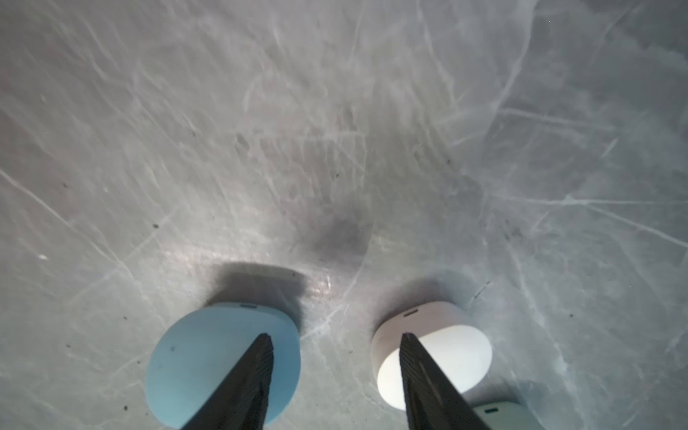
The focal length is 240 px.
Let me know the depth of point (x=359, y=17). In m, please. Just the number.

0.104

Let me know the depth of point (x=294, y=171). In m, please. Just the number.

0.117

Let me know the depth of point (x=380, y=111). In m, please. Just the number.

0.113

